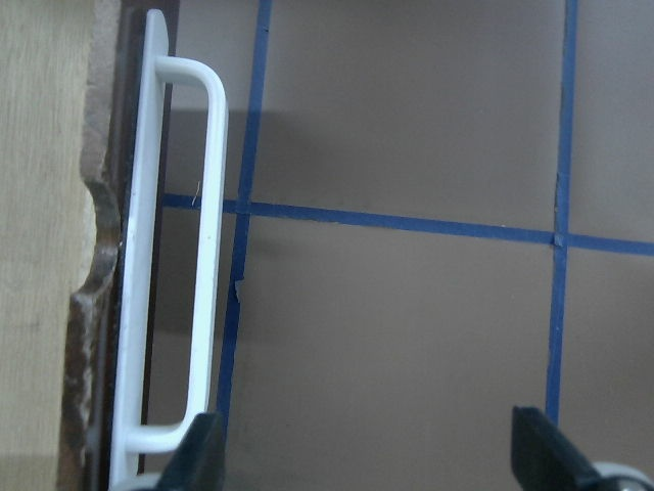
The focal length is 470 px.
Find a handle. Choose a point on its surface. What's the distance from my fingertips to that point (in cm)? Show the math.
Where the fingertips would meet: at (364, 420), depth ≈ 16.0 cm
Handle: at (133, 439), depth ≈ 19.3 cm
Forward = object depth − fingertip depth = 19.3 − 16.0 = 3.3 cm
Right of the fingertips ≈ -9.2 cm
Down from the fingertips ≈ 2.0 cm
Straight-line distance = √(forward² + right² + down²) = √(3.3² + (-9.2)² + 2.0²) = 10.0 cm
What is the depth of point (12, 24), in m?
0.236
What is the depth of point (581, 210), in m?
0.359
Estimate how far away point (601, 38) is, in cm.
37.1
